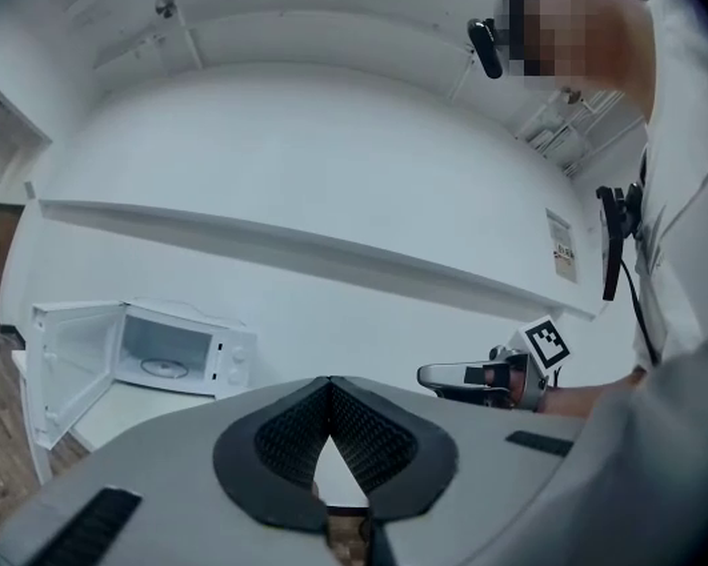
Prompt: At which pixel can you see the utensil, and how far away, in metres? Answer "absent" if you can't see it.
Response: absent

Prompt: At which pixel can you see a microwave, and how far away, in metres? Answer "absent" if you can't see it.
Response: (174, 354), 0.616 m

